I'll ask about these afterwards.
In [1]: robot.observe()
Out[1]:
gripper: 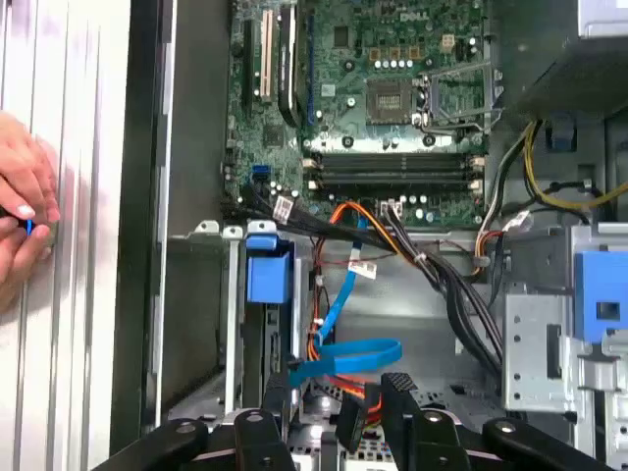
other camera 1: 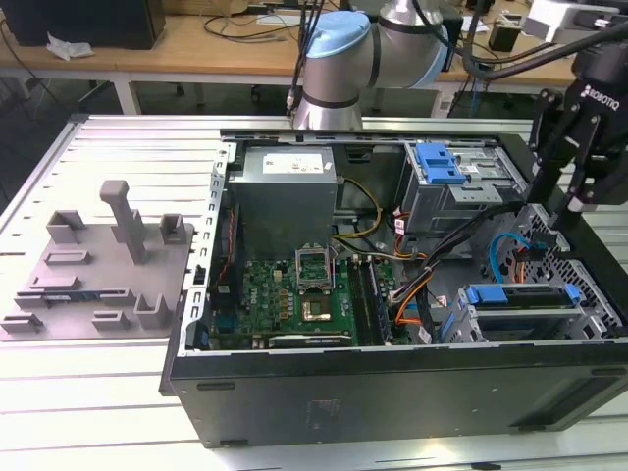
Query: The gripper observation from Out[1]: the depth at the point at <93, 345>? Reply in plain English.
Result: 16.3 inches or so.
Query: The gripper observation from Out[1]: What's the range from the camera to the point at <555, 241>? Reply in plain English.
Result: 8.8 inches from the camera.
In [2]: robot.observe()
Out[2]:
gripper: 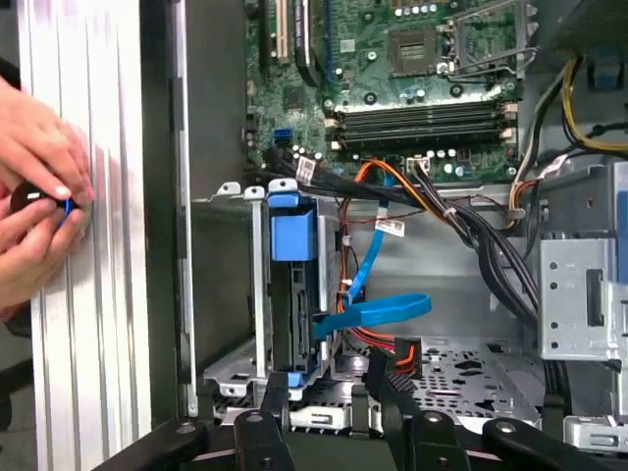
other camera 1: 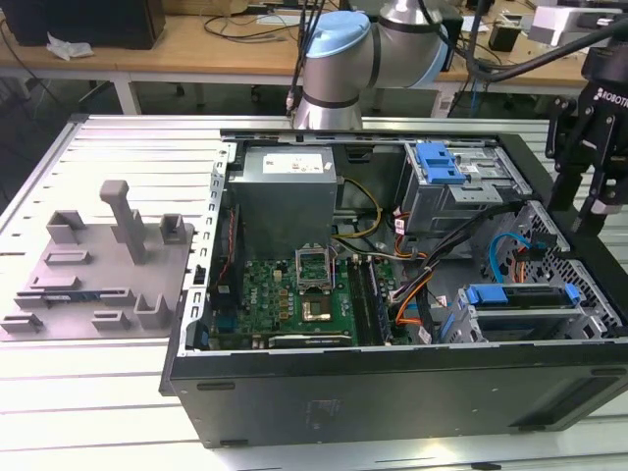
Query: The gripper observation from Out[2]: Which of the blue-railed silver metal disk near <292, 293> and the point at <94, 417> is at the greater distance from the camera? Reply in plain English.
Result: The point at <94, 417> is the more distant one.
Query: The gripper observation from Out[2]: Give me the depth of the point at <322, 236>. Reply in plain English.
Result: About 9.3 inches from the camera.
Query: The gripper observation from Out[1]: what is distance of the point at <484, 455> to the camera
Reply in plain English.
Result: I'd say 4.0 inches.
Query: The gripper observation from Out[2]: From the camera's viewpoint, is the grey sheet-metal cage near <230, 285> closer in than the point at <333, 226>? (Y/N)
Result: N
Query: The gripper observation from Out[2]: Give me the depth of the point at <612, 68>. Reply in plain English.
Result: The point at <612, 68> sits about 12.7 inches away.
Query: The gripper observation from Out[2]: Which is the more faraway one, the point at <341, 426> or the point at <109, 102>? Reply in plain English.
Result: Looks like the point at <109, 102>.
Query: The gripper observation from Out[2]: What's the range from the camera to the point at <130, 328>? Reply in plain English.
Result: The camera is 17.3 inches from the point at <130, 328>.
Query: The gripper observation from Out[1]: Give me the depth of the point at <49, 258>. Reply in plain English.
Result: It's 16.7 inches away.
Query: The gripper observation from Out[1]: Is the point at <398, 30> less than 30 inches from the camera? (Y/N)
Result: Y
